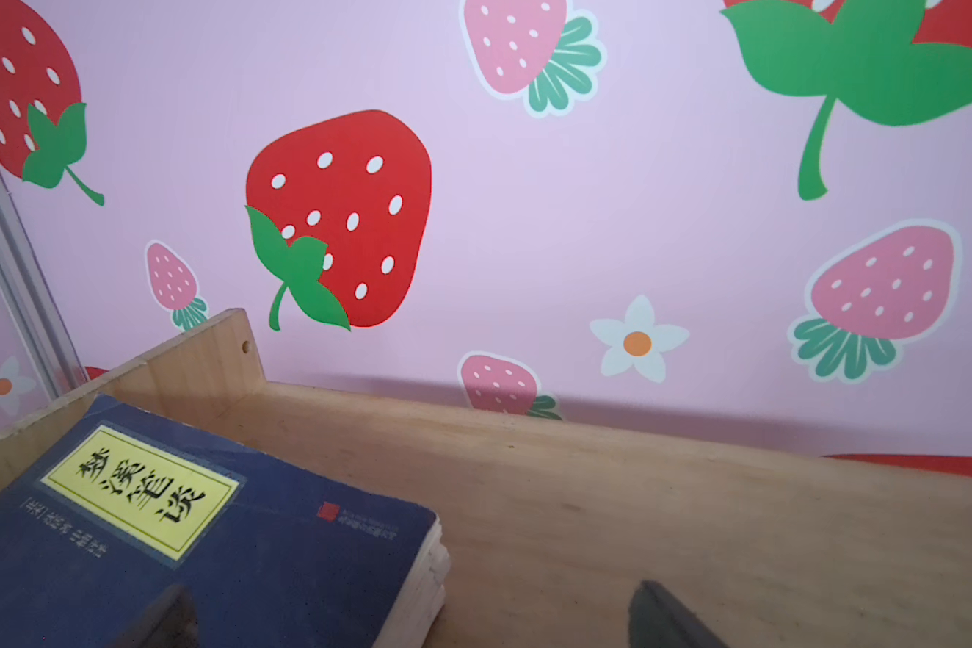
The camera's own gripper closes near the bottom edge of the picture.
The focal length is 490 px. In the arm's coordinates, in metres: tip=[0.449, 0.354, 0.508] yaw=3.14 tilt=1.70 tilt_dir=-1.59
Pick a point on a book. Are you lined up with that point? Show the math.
Book: at (311, 566)
Where the gripper would land if lowered straight down: below the picture
Gap right in the picture ≈ -0.035 m
Gap up in the picture ≈ 0.050 m
Picture right, in the arm's axes = (cos(yaw), sin(yaw)) = (cos(3.14), sin(3.14)) = (-1.000, 0.002)
Picture up, in the arm's axes = (-sin(yaw), cos(yaw)) = (-0.002, -1.000)
Move = gap right × picture right + gap up × picture up = -0.035 × (-1.000, 0.002) + 0.050 × (-0.002, -1.000) = (0.035, -0.050) m
New position = tip + move = (0.449, 0.354) + (0.035, -0.050) = (0.484, 0.304) m
Length of the move = √(0.035² + (-0.050)²) = 0.061 m
Lined up (within 0.02 m)? 0.061 ≥ 0.02, so no
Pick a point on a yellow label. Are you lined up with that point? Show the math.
Yellow label: at (159, 495)
Where the gripper would land if lowered straight down: below the picture
Gap right in the picture ≈ -0.099 m
Gap up in the picture ≈ 0.086 m
Picture right, in the arm's axes = (cos(yaw), sin(yaw)) = (cos(3.14), sin(3.14)) = (-1.000, 0.002)
Picture up, in the arm's axes = (-sin(yaw), cos(yaw)) = (-0.002, -1.000)
Move = gap right × picture right + gap up × picture up = -0.099 × (-1.000, 0.002) + 0.086 × (-0.002, -1.000) = (0.099, -0.086) m
New position = tip + move = (0.449, 0.354) + (0.099, -0.086) = (0.548, 0.268) m
Length of the move = √(0.099² + (-0.086)²) = 0.131 m
Lined up (within 0.02 m)? 0.131 ≥ 0.02, so no
